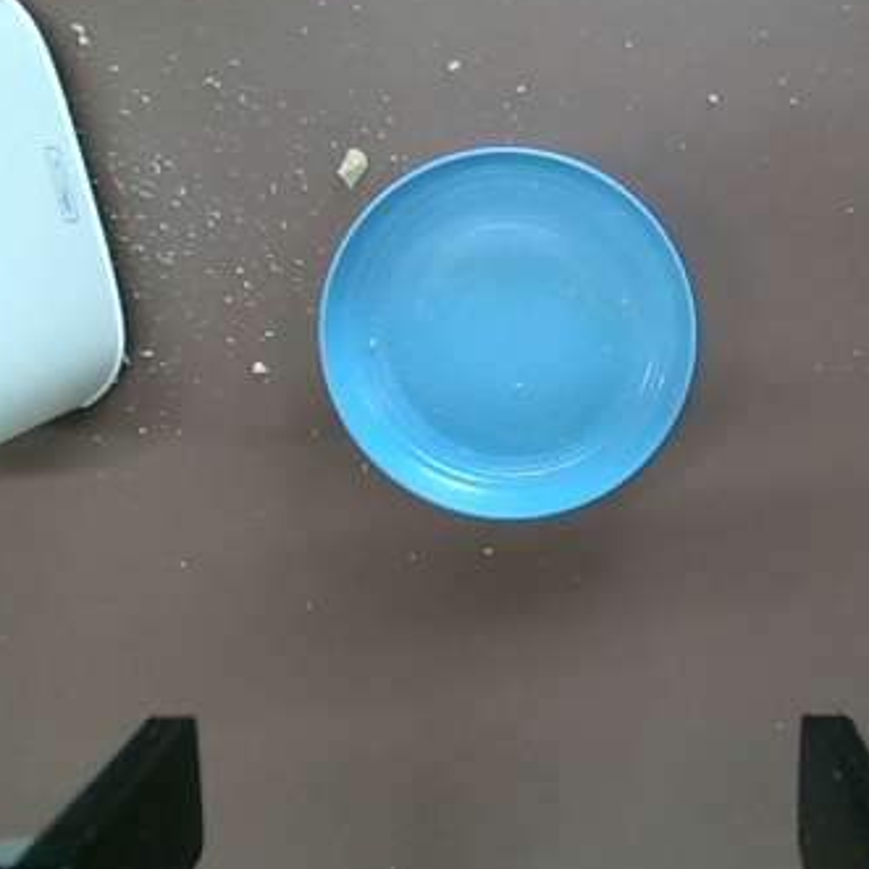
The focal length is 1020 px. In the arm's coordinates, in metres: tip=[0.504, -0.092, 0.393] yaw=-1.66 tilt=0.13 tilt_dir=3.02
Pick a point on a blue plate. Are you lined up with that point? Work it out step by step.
Blue plate: pixel (510, 339)
Spot straight below the gripper: (551, 312)
Error right in the image ≈ -0.023 m
Error up in the image ≈ -0.014 m
Image right, in the arm's axes = (cos(yaw), sin(yaw)) = (cos(-1.66), sin(-1.66)) = (-0.089, -0.996)
Image up, in the arm's axes = (-sin(yaw), cos(yaw)) = (0.996, -0.089)
Move = error right × image right + error up × image up = -0.023 × (-0.089, -0.996) + (-0.014) × (0.996, -0.089) = (-0.012, 0.024) m
Goal = tip + move = (0.504, -0.092) + (-0.012, 0.024) = (0.492, -0.068) m
Distance to move = √((-0.012)² + 0.024²) = 0.027 m
Lined up (within 0.02 m)? 0.027 ≥ 0.02, so no
